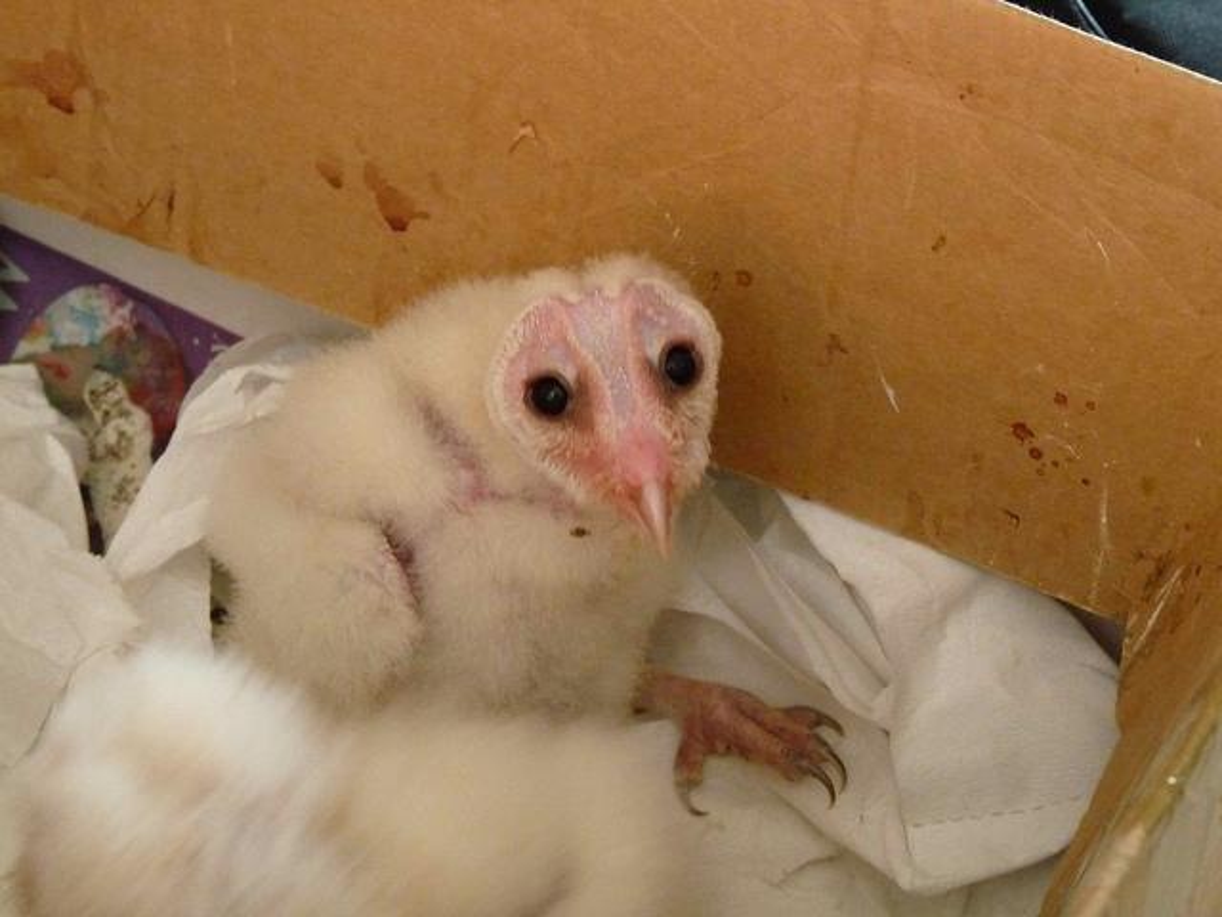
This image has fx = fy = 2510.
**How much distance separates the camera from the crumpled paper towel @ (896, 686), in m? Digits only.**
0.567

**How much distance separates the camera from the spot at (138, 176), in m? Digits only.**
0.572

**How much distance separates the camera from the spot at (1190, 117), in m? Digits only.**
0.477

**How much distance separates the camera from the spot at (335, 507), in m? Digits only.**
0.527

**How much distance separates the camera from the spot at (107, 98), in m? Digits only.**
0.563

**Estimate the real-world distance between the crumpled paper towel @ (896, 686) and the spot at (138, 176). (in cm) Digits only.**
20.7

